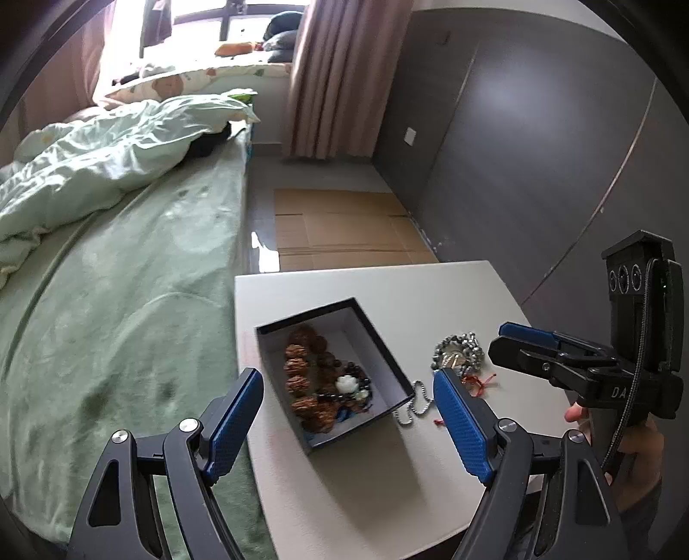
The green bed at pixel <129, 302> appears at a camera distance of 261 mm.
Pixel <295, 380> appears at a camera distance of 199 mm.
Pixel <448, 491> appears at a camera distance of 203 mm.
